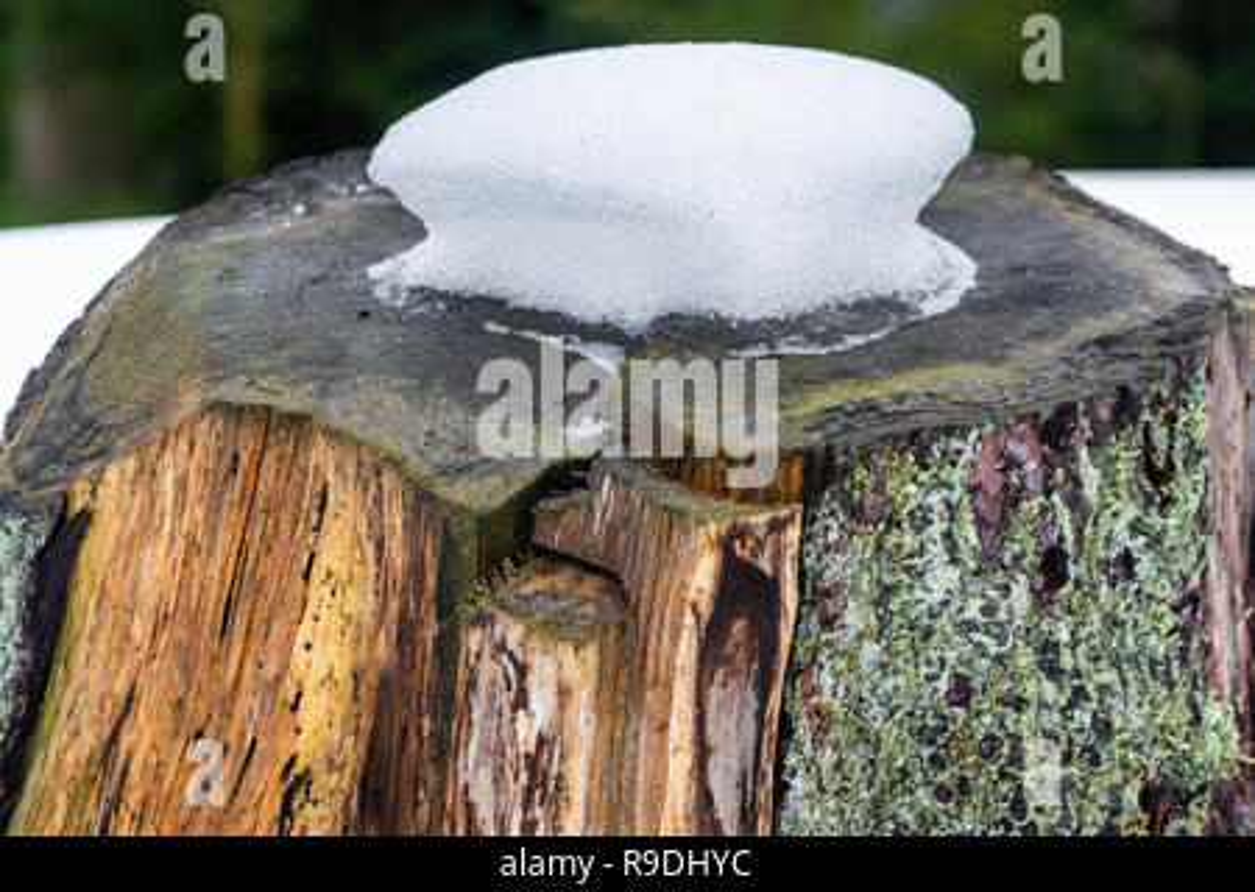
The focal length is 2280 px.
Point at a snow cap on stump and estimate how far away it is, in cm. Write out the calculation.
Position in the image: (679, 185)
Edge pixels: (377, 179), (941, 179)
Apparent size = 941 − 377 = 564 px
Physical size ≈ 22.0 cm
Depth = focal length × physical size ÷ apparent size = 2280 × 22.0 ÷ 564 = 88.9 cm
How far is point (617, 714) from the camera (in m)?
0.788
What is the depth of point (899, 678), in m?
0.828
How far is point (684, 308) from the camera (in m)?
0.891
